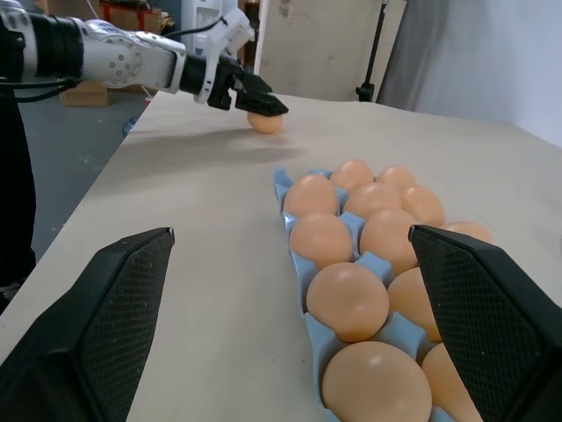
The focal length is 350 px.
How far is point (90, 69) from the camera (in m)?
0.355
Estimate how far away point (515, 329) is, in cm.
6.1
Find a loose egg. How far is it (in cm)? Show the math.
Position in the image: (265, 122)
Edges: (248, 122), (283, 125)
Size in pixels = sqrt((283 - 248)**2 + (125 - 122)**2) = 35 px
Actual size ~ 4.9 cm
Depth = focal length * actual size / size in pixels = 350 * 4.9 / 35 = 49.0 cm
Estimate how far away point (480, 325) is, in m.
0.070
